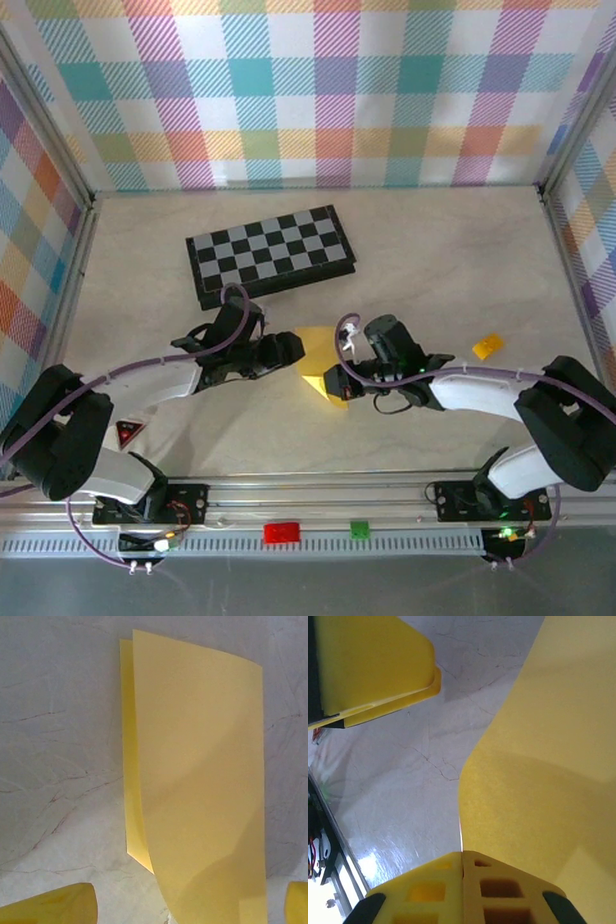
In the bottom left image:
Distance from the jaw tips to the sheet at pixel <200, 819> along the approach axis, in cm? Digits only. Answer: 6.6
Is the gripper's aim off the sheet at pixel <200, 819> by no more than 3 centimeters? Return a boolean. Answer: true
